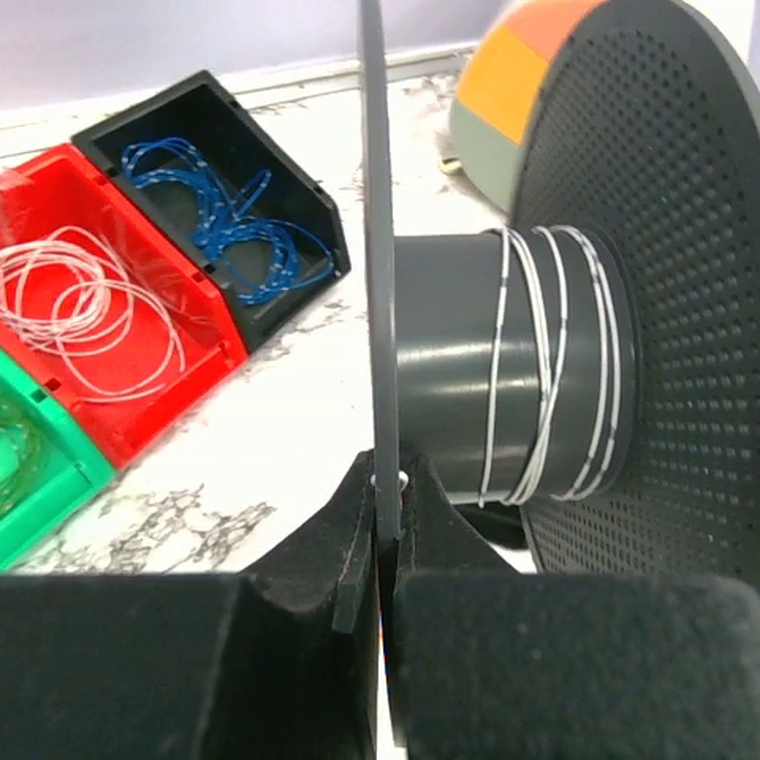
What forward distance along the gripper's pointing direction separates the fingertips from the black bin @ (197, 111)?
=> ~15 in
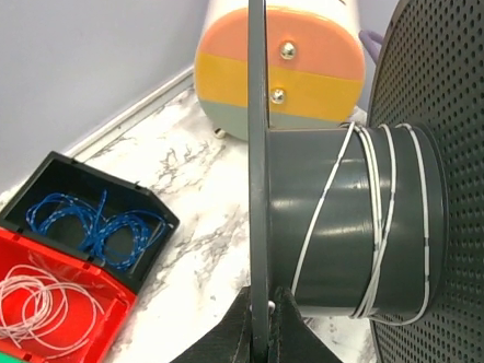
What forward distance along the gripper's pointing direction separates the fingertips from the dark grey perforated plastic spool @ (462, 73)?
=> ~2 in
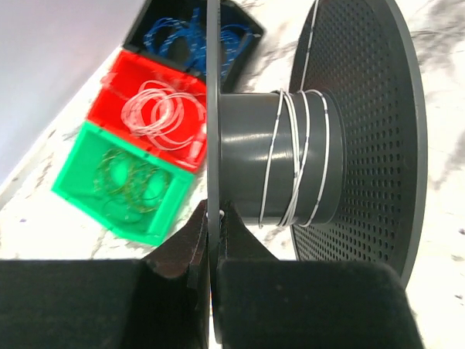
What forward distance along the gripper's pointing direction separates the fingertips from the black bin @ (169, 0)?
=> ~17 in
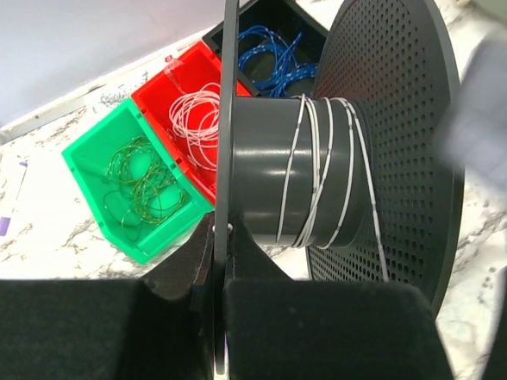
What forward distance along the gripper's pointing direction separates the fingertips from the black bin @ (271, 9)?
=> ~15 in
